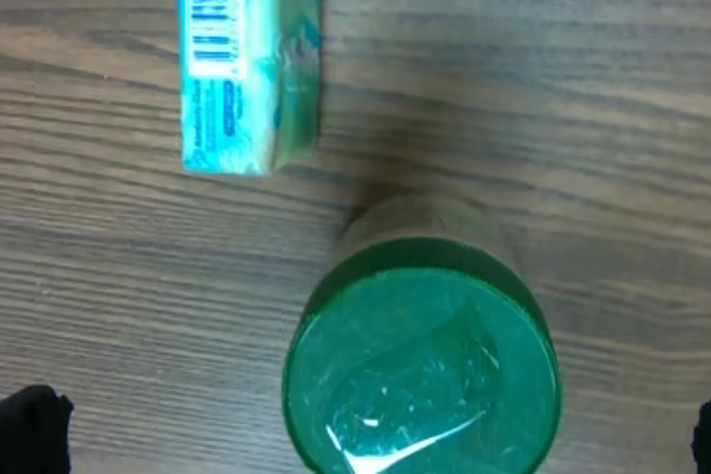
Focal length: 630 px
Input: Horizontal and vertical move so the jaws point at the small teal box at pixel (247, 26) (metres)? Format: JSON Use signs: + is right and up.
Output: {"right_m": -0.039, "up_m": 0.043}
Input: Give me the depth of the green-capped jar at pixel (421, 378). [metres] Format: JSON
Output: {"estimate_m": 0.142}
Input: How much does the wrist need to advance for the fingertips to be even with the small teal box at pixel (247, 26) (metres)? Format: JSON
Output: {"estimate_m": 0.091}
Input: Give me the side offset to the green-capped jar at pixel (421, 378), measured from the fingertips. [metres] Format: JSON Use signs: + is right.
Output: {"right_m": 0.005}
